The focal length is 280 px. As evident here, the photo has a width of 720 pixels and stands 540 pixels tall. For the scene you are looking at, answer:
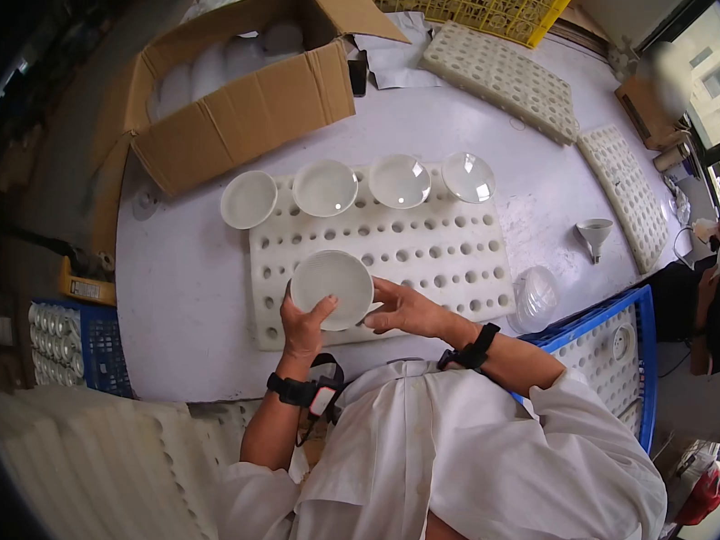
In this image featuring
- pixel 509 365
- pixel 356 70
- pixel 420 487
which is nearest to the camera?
pixel 420 487

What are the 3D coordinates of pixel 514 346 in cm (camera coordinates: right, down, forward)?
(21.2, 10.7, 33.4)

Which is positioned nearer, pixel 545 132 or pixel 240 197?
pixel 240 197

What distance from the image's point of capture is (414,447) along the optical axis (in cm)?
22.6

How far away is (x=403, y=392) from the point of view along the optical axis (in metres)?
0.321

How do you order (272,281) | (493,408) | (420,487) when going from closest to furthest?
(420,487), (493,408), (272,281)

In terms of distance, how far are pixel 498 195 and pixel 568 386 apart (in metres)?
0.519

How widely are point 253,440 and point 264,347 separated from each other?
22.8 cm

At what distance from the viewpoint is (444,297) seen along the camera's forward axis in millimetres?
550

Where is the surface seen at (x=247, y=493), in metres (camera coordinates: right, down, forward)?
(-0.136, 0.253, 0.224)

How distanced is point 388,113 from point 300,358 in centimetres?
62.5

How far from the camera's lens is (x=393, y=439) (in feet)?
0.796

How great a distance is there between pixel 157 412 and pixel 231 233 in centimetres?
42.0

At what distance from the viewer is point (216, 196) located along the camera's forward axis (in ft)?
1.994

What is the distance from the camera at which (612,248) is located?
620 mm

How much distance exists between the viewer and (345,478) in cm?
20.3

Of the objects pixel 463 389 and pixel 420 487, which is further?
pixel 463 389

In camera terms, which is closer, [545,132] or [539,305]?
[539,305]

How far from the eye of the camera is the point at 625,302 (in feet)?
1.641

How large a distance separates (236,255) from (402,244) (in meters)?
0.367

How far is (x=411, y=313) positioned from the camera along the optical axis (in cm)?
37.5

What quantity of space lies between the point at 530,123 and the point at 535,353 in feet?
2.412

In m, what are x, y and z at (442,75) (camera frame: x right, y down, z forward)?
(0.232, -0.585, 0.662)
